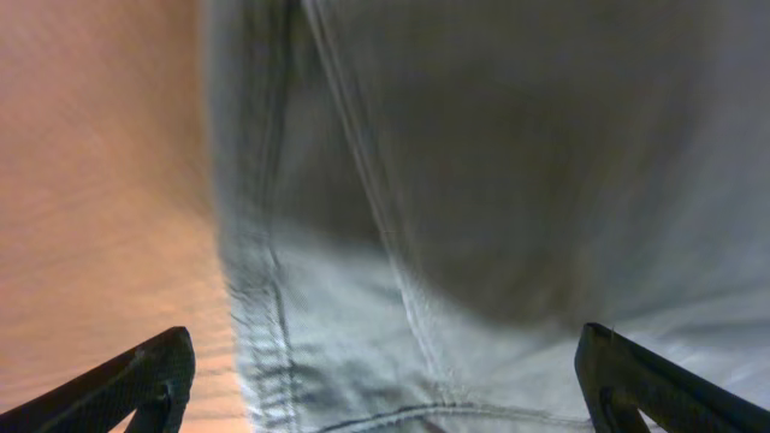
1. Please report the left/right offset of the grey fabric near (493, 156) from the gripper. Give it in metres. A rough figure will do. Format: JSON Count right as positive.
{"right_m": 0.03}
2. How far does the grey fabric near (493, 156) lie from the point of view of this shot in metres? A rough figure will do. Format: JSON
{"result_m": 0.11}
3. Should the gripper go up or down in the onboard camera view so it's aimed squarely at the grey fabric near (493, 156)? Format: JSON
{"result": "up"}
